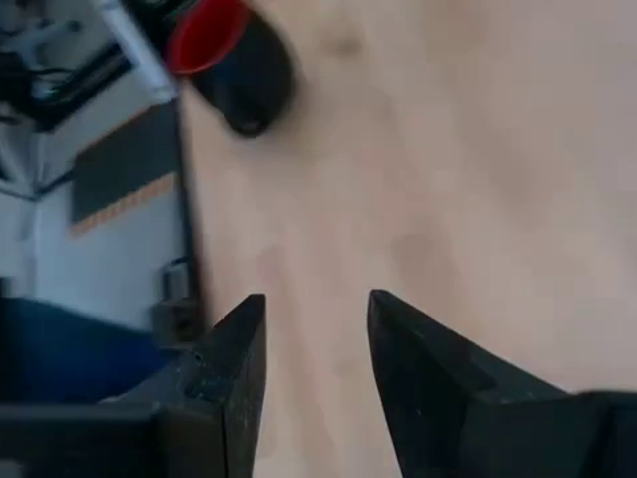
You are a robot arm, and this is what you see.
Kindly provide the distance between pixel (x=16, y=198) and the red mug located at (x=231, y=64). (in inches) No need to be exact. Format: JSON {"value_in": 95}
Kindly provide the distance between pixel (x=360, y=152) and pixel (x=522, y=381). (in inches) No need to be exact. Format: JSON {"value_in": 14}
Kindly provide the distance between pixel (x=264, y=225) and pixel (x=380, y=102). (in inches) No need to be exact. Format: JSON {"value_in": 6}
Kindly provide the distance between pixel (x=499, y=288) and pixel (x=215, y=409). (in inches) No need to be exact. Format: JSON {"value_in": 12}
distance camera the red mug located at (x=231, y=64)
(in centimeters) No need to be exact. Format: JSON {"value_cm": 37}
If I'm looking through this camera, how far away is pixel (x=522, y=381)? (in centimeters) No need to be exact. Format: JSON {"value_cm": 6}
